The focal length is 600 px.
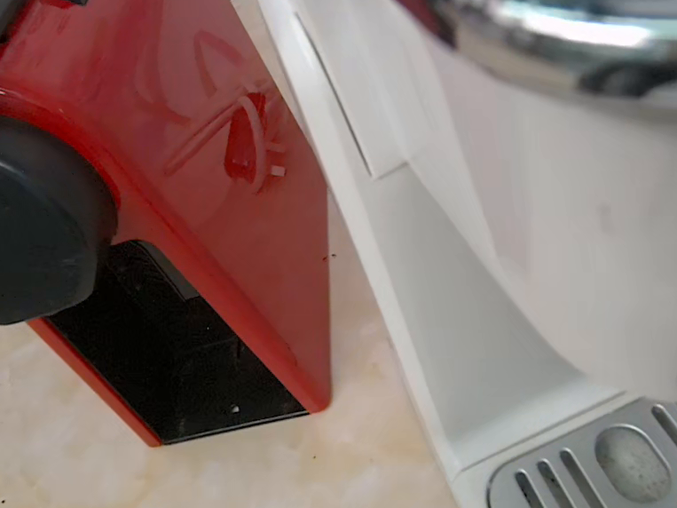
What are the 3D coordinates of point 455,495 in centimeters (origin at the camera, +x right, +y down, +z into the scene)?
(4.6, 8.9, 22.7)

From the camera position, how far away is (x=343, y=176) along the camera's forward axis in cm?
15.4

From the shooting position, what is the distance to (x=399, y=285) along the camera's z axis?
0.573 ft

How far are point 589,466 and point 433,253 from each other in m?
0.106

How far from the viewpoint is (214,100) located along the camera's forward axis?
0.282m

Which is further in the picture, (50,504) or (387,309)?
(50,504)

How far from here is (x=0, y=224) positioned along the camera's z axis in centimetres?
17.9

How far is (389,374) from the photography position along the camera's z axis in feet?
0.976

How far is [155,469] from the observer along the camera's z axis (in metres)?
0.310

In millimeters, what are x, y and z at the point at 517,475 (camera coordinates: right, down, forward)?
(68, 79, 221)

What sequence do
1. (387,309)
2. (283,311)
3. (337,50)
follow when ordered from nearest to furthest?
1. (337,50)
2. (387,309)
3. (283,311)

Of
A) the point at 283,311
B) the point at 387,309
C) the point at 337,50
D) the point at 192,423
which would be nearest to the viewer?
the point at 337,50

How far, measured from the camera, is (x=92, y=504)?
31.0 centimetres

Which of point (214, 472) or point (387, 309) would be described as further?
point (214, 472)

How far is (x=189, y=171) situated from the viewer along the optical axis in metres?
0.239

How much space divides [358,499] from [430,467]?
1.40 inches

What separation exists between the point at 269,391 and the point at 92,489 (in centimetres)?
11.4

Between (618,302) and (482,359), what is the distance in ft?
0.411

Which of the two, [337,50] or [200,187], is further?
[200,187]

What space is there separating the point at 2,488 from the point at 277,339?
8.36 inches

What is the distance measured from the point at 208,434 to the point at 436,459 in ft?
0.407

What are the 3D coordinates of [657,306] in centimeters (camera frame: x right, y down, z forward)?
(4.1, 0.7, 7.8)

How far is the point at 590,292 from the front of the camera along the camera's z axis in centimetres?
8.4
